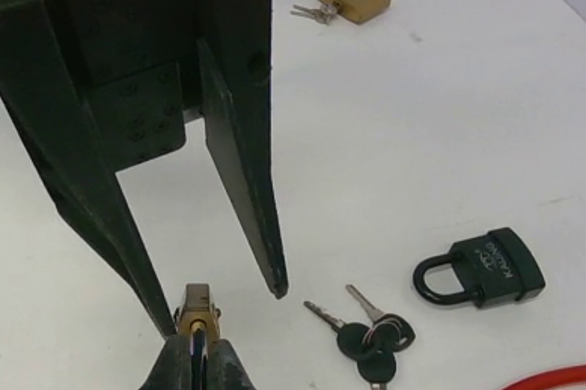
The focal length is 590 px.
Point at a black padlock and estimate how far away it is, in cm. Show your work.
Pixel: (496, 270)
Edges: (418, 294), (533, 257)
Span in the image = sqrt((533 - 418)^2 + (294 - 257)^2) = 121 px
Actual span ≈ 8.9 cm
Depth = focal length * actual span / span in the image = 590 * 8.9 / 121 = 43.4 cm
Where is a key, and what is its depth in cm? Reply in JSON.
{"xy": [392, 333], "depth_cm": 41.5}
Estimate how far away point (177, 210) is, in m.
0.48
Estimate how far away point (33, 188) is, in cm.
48.7
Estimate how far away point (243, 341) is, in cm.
41.8
